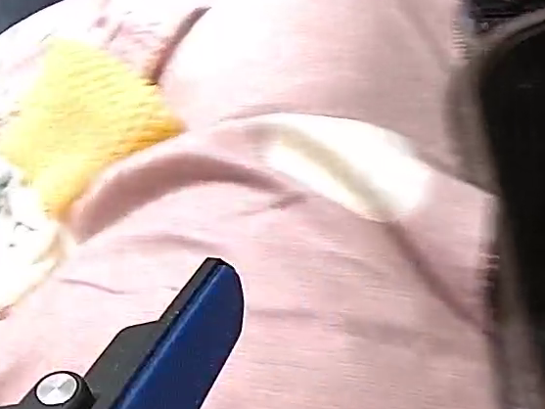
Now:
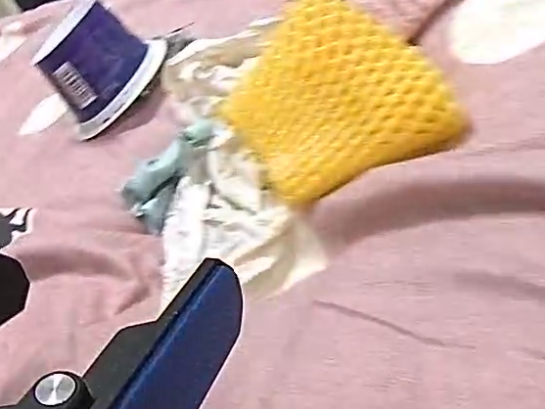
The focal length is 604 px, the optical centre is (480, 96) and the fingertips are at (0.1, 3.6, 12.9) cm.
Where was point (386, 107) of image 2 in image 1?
[114, 124]
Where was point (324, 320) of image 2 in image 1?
[59, 292]
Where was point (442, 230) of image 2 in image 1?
[137, 209]
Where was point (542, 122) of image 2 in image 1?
[222, 112]
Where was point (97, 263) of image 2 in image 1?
out of view
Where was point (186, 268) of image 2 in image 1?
out of view
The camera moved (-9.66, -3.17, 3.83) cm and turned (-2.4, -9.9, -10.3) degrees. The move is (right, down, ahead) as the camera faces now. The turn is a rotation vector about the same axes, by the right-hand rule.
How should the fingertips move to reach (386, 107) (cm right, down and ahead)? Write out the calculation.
Match in image 1: (114, 124)
Lens distortion: too large to triangulate
Depth ≈ 25.3 cm
Right of the camera = (x - centre x) × depth / focal length = (386 - 480) × 25.3 / 604 = -3.9 cm
Down from the camera = (y - centre y) × depth / focal length = (107 - 96) × 25.3 / 604 = 0.5 cm
From the fingertips = (right, down, depth) - fingertips = (-3.9, 0.5, 25.3) - (0.1, 3.6, 12.9) = (-4.0, -3.1, 12.4) cm
Would the fingertips close on that exact spot? no
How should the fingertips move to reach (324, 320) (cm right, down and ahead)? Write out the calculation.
Match in image 1: (59, 292)
Lens distortion: too large to triangulate
Depth ≈ 18.6 cm
Right of the camera ≈ -5.2 cm
Down from the camera ≈ 7.4 cm
From the fingertips = (right, down, depth) - fingertips = (-5.2, 7.4, 18.6) - (0.1, 3.6, 12.9) = (-5.3, 3.8, 5.7) cm
Would the fingertips close on that exact spot? no
